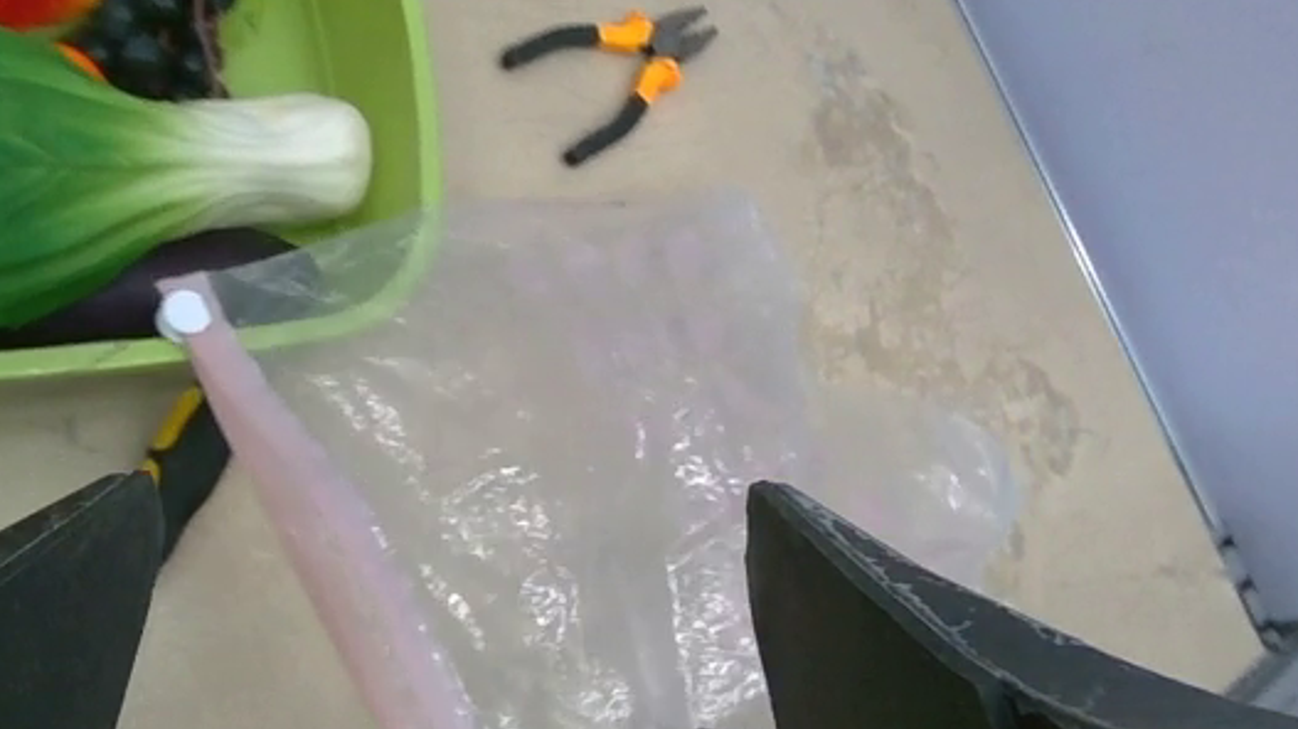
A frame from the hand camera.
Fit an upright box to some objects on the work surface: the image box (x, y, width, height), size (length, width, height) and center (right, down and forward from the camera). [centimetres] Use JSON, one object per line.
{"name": "orange and black pliers", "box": [500, 7, 217, 160], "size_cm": [13.7, 6.5, 1.5], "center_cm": [-1.0, -15.7, 57.2]}

